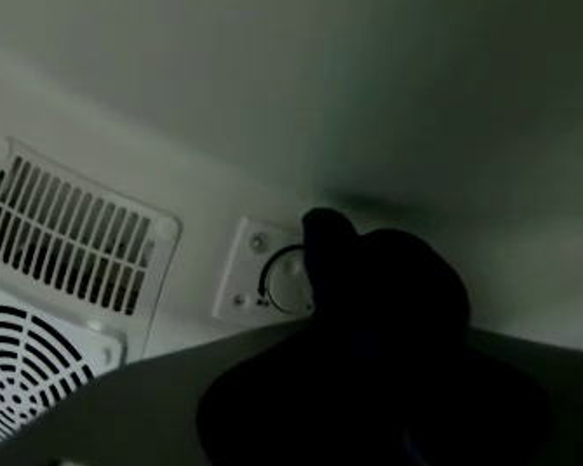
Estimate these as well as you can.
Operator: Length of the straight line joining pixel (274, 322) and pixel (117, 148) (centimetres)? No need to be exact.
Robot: 12
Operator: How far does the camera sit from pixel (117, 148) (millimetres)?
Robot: 115
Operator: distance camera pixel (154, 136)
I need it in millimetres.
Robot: 119
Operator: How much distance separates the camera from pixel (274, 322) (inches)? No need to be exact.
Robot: 6
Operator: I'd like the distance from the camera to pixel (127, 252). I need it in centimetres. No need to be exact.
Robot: 12
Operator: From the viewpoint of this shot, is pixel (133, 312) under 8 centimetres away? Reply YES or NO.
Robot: NO
